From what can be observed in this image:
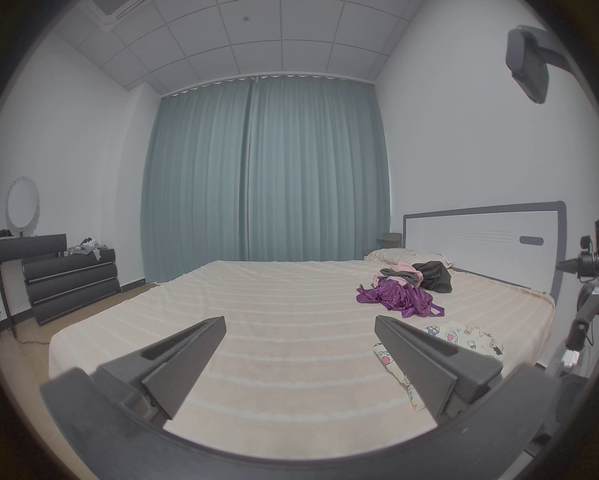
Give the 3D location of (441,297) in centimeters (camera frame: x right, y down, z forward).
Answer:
(65.5, 26.4, 56.9)

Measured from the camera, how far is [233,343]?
0.379 metres

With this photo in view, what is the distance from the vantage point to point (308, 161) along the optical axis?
5.674 ft

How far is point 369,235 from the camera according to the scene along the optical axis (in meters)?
1.901

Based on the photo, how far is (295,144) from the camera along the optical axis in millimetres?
1712

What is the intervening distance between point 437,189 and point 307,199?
1.272m

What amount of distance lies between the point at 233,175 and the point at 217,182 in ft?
0.693

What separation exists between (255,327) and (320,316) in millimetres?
223

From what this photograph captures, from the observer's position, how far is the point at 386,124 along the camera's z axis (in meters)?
1.676

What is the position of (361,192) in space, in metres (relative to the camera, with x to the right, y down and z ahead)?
(0.742, -0.567, 1.799)

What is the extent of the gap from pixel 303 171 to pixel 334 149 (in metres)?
0.472

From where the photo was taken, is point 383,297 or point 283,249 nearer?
point 383,297

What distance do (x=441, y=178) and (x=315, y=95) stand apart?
1.841 m

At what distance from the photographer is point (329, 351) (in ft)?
1.180

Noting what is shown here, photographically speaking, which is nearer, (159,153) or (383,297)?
(383,297)

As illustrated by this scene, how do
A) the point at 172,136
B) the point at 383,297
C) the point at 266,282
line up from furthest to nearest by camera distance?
the point at 172,136 → the point at 266,282 → the point at 383,297

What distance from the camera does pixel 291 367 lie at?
1.003ft

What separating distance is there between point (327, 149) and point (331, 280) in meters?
1.533

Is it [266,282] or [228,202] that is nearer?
[266,282]

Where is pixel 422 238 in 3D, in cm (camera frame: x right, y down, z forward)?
(114.1, -1.6, 127.1)

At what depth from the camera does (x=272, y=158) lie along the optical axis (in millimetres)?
1705

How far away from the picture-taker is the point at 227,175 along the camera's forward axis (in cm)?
168.3

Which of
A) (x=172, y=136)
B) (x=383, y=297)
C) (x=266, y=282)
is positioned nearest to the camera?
(x=383, y=297)
